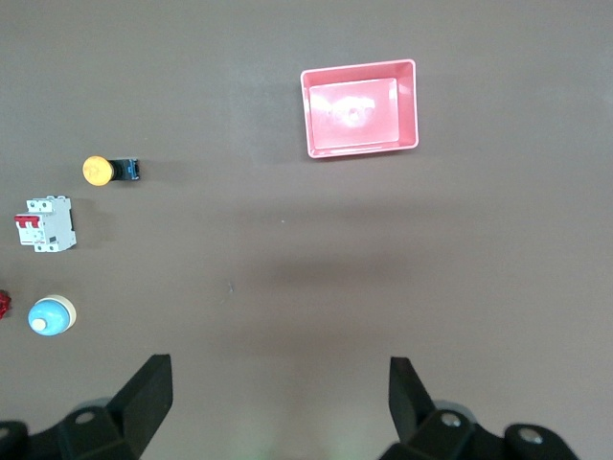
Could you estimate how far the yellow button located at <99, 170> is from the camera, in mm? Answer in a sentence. The z-distance from the camera to the yellow button located at <99, 170> is 484 mm.
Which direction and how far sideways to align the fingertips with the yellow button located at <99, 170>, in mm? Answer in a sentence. The left/right gap between the gripper fingers and the yellow button located at <99, 170> measures 262 mm left.
